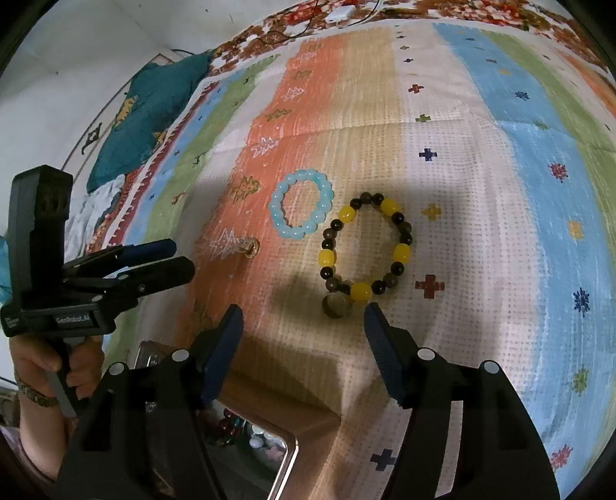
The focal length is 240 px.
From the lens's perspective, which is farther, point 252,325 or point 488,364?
point 252,325

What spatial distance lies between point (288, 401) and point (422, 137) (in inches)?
9.64

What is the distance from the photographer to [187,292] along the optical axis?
230 mm

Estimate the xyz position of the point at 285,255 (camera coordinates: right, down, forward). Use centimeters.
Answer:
(-1.8, 0.3, 19.8)

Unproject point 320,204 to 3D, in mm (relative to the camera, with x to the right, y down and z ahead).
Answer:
(12, -41, 200)

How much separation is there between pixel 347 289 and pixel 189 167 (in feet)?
1.138

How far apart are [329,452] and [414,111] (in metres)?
0.313

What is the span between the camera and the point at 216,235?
0.246m

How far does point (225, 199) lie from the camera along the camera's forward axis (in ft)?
0.872

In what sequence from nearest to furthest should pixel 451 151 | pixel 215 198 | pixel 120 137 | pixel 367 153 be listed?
pixel 451 151
pixel 367 153
pixel 215 198
pixel 120 137

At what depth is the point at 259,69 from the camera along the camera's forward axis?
440mm

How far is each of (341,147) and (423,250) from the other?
13.4cm

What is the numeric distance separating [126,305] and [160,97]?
2.679 ft

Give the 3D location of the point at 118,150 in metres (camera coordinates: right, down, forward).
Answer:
(-0.605, -0.326, 0.527)

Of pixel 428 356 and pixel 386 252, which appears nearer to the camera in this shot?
pixel 428 356

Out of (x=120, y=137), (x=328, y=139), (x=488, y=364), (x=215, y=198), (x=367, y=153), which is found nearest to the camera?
(x=488, y=364)

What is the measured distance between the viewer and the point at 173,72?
1.975 feet

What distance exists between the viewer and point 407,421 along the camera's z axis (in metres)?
0.109

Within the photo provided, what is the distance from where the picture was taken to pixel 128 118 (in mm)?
555

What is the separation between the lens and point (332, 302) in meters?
0.164

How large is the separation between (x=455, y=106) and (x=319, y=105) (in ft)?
0.567

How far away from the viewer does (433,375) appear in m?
0.062

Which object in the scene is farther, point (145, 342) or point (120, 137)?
point (120, 137)
